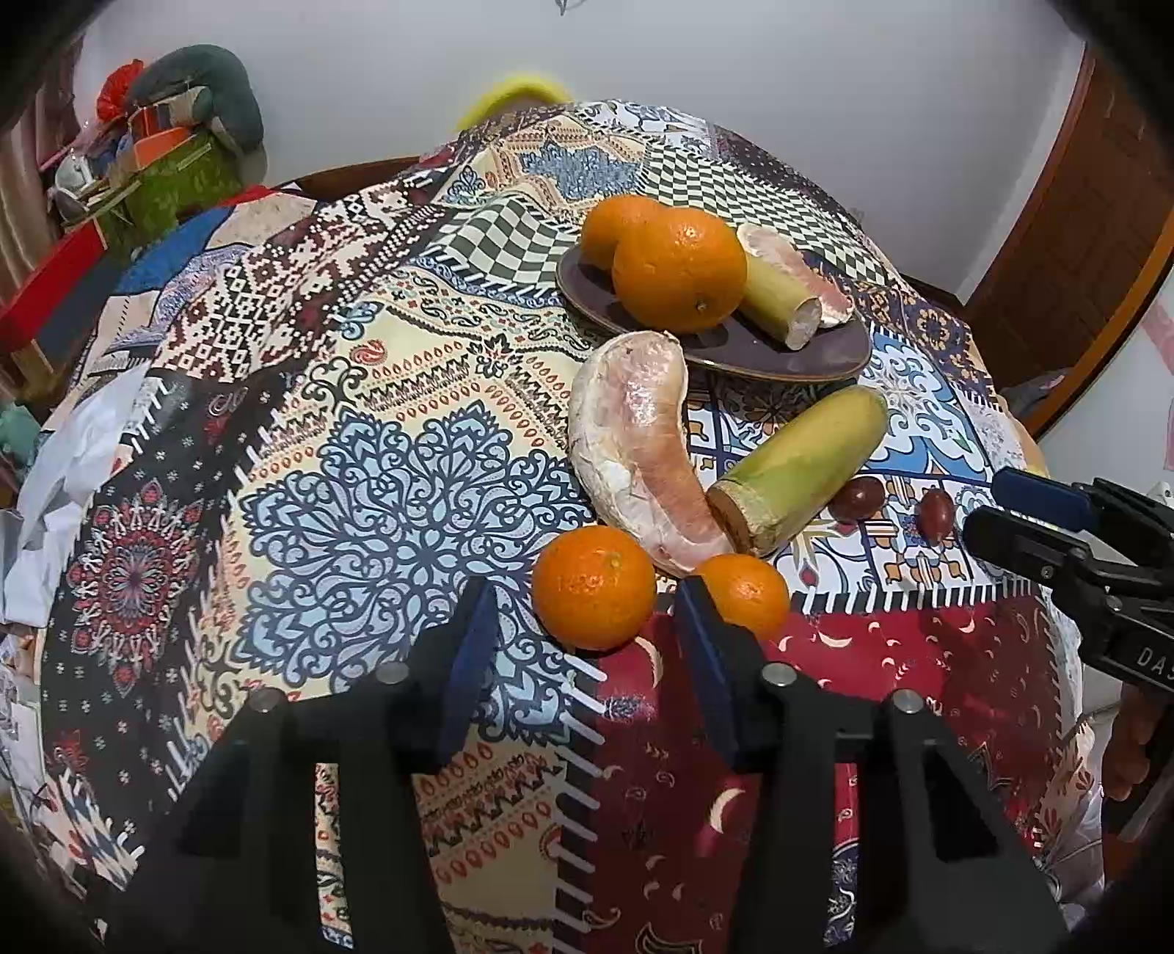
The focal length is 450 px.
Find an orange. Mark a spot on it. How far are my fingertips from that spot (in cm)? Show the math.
Where the fingertips would meet: at (587, 591), depth ≈ 13.1 cm
Orange: at (593, 588), depth ≈ 11.9 cm
Forward = object depth - fingertip depth = 11.9 - 13.1 = -1.2 cm
Right of the fingertips ≈ 0.1 cm
Down from the fingertips ≈ -0.4 cm
Distance = √(forward² + right² + down²) = √((-1.2)² + 0.1² + (-0.4)²) = 1.3 cm
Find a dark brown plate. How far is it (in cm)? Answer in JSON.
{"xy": [735, 346], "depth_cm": 22.8}
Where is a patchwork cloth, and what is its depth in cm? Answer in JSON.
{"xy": [352, 435], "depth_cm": 15.7}
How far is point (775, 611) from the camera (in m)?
0.123
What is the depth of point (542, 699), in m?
0.120
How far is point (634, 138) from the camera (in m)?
0.419
